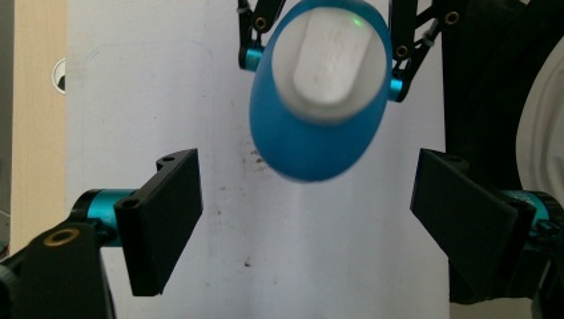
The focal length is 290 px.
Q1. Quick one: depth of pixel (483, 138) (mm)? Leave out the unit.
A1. 362

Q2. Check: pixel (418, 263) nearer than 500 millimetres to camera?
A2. yes

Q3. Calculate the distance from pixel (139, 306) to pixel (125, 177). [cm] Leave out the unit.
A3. 17.1

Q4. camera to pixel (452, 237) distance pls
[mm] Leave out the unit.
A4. 84

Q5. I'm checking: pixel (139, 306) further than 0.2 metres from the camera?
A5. yes

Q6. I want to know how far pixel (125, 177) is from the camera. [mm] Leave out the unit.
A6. 383

